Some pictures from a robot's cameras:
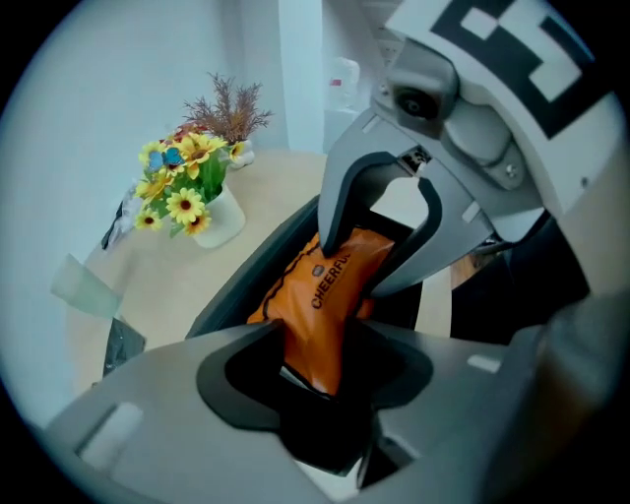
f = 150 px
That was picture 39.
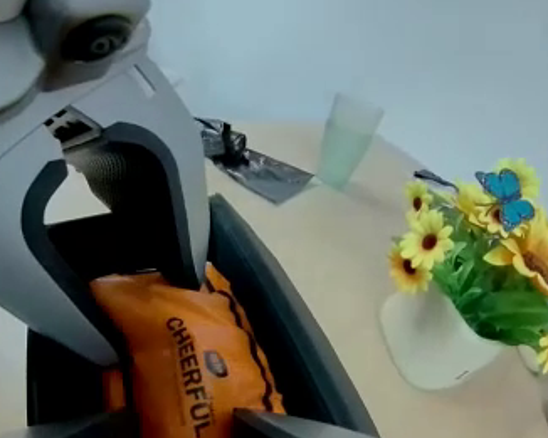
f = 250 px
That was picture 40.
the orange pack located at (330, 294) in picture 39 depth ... 10.4 centimeters
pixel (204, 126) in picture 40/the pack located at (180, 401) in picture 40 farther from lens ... pixel (204, 126) in picture 40
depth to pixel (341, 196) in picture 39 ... 9.7 centimeters
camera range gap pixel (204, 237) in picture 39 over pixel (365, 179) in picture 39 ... 11.4 centimeters
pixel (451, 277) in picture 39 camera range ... 20.0 centimeters
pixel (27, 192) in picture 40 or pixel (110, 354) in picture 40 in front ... pixel (27, 192) in picture 40
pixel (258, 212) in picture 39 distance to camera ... 28.4 centimeters
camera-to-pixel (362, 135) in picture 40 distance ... 39.4 centimeters
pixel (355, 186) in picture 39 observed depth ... 9.4 centimeters
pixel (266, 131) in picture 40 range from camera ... 59.6 centimeters
